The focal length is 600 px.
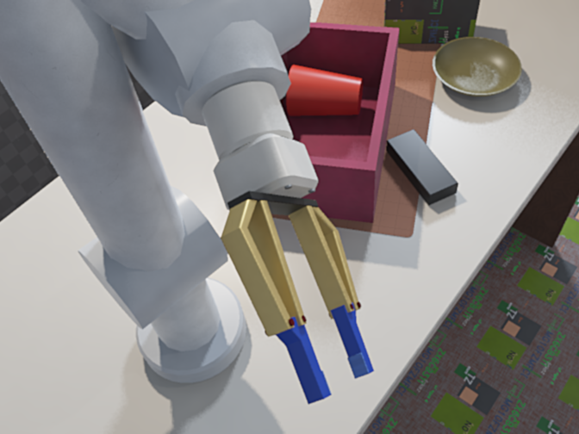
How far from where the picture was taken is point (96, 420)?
0.743 m

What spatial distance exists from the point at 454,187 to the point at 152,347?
480mm

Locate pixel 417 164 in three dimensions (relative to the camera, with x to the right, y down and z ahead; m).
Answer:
(0.194, -0.079, 0.898)

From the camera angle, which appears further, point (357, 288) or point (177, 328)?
point (357, 288)

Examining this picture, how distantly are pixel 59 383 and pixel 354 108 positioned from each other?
58.1 centimetres

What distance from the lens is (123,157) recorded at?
1.519 ft

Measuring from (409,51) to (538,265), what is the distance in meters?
0.957

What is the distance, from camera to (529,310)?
167.3 cm

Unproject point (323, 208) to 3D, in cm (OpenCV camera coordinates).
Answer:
(5.0, -1.2, 87.2)

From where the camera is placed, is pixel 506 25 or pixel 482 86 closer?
pixel 482 86

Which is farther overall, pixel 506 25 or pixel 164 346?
pixel 506 25

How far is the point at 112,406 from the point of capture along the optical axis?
0.752 metres

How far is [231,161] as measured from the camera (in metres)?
0.397

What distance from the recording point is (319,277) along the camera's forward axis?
0.427 m

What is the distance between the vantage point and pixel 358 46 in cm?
97.7

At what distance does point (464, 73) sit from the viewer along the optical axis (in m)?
1.040

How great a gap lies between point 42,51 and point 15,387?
0.556 metres

